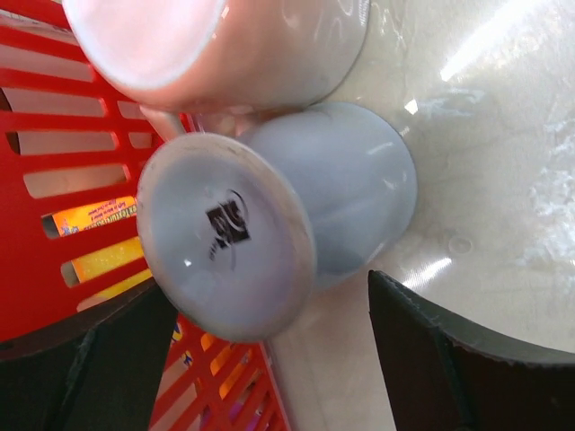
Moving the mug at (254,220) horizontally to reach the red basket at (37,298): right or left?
left
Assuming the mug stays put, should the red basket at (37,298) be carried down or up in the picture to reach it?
up
